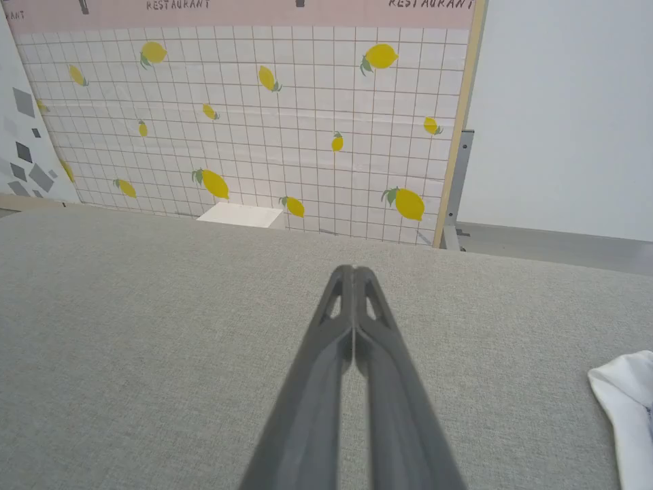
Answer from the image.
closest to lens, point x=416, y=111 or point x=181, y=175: point x=416, y=111
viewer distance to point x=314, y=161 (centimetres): 93.0
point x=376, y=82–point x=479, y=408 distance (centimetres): 74.7
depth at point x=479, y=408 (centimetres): 23.5
